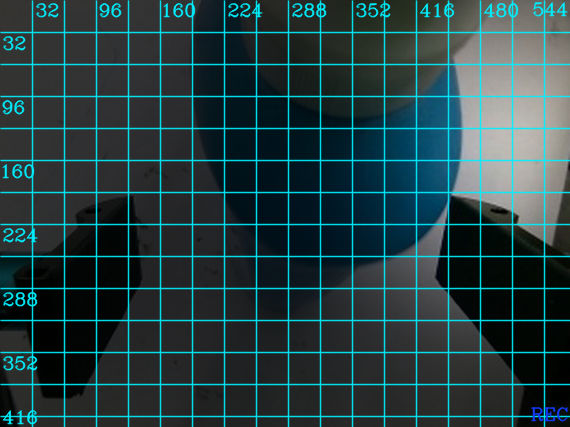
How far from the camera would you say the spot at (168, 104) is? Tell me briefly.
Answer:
0.247 metres or so.
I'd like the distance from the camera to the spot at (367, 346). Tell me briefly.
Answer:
It's about 0.219 metres away.
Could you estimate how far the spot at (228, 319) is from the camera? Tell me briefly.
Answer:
The camera is 0.214 metres from the spot at (228, 319).
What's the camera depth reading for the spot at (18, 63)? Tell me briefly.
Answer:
It's about 0.244 metres away.
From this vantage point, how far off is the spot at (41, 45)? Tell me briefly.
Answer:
0.249 metres.
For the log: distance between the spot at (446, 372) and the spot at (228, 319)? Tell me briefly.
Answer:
roughly 0.124 metres
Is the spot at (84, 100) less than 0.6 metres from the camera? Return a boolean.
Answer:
true
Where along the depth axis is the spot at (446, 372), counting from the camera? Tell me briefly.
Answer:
About 0.220 metres from the camera.
